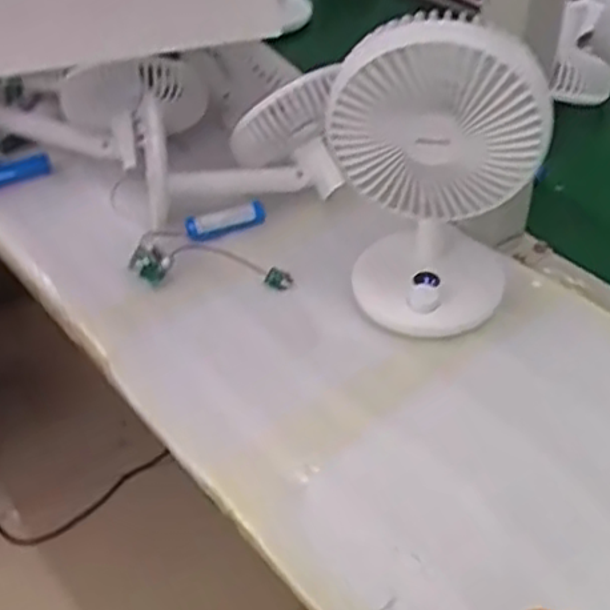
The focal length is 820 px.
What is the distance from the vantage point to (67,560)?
4.916 ft

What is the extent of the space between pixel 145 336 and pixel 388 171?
0.253 meters

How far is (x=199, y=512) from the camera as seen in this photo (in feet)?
5.062

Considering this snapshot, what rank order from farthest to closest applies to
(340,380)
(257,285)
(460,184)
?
(257,285)
(340,380)
(460,184)

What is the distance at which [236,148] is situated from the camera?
2.239 feet

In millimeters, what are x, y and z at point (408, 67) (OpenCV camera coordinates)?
(56, -130, 455)

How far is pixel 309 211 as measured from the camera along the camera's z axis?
2.285 feet

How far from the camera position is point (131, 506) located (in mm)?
1509

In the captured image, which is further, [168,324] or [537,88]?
[168,324]

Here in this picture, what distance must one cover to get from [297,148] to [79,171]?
241mm

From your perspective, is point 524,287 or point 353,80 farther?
point 524,287

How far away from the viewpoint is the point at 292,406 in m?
0.565

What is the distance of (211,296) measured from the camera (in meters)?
0.661

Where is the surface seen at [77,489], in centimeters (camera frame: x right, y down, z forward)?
(-42.1, 34.2, 151.2)

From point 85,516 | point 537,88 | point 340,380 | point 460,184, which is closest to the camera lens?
point 537,88

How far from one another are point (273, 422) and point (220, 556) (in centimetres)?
109.1

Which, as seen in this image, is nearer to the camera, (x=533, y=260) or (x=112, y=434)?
(x=533, y=260)

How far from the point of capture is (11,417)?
5.277ft

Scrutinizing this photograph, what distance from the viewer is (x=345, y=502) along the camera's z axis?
51.1 cm

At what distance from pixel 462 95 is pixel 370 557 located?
0.920ft

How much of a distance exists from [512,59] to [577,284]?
0.259 m

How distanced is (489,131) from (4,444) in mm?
1356

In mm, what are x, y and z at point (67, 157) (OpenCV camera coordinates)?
(-236, -146, 820)
